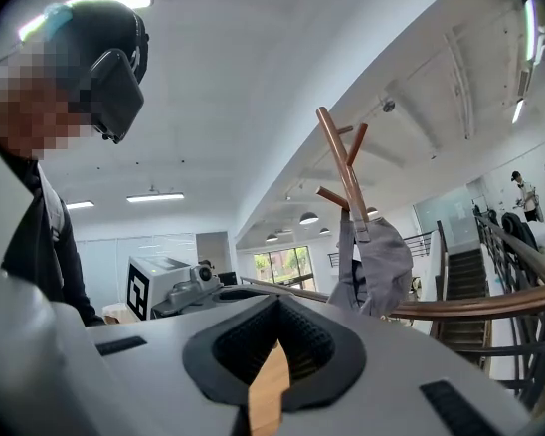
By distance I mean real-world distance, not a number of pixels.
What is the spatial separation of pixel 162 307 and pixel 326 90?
1265mm

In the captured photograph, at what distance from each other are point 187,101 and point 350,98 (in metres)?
2.337

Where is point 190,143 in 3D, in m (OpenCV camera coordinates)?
(-1.616, -1.457, 2.619)

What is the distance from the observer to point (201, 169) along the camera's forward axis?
3387 mm

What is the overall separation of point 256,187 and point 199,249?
2718mm

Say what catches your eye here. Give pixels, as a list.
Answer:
- wooden-topped railing (518,303)

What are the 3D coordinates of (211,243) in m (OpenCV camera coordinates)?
(-1.695, 0.692, 3.987)

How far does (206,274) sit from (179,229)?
13.760ft

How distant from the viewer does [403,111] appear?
1.868 meters

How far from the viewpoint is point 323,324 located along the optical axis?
63 mm

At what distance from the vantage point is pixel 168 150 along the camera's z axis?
2.640 m

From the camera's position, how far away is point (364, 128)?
0.808ft

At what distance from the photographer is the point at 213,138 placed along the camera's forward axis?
264.9cm

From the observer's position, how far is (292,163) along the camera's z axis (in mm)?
1326

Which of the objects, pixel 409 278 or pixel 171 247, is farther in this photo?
pixel 171 247

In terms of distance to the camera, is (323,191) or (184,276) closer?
(184,276)

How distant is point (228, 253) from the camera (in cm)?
394.1

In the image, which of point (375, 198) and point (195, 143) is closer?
point (195, 143)
